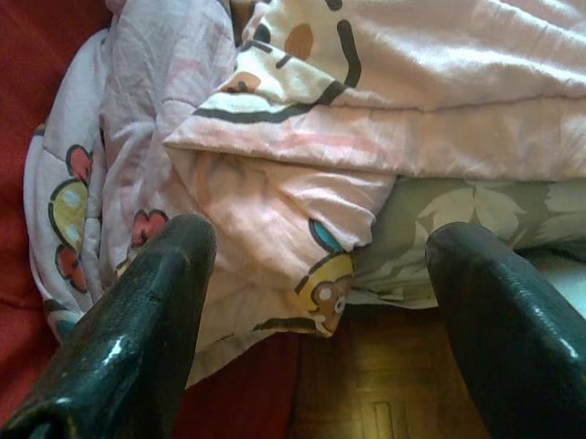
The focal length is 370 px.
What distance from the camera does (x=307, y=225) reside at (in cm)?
26.7

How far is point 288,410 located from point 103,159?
52.8 centimetres

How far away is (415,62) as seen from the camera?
257 millimetres

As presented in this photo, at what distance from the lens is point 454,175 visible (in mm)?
271

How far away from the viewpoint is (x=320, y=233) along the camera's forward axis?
0.871 feet

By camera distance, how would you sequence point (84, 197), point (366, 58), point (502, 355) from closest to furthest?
1. point (502, 355)
2. point (366, 58)
3. point (84, 197)

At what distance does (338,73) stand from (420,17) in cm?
6.8

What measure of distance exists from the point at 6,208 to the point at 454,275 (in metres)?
0.361

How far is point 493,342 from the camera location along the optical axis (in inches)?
2.75

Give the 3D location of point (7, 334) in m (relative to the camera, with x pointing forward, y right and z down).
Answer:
(0.289, -0.225, 0.091)

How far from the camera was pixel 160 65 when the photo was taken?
0.325 m

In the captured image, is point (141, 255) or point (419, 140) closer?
point (141, 255)

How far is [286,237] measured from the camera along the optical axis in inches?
10.49

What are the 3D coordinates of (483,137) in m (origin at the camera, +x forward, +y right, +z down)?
(0.259, 0.137, -0.058)

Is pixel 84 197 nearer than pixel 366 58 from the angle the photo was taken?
No

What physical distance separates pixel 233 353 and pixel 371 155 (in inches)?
9.81

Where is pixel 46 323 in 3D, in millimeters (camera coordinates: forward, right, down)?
(320, -216, 92)

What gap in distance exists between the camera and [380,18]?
0.260 meters

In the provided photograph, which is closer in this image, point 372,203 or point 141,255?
point 141,255

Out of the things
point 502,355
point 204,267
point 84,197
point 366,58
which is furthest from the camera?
point 84,197

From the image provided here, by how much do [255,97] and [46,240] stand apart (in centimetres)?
21.3

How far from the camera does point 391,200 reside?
0.292 metres

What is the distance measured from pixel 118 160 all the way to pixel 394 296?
1.074 feet
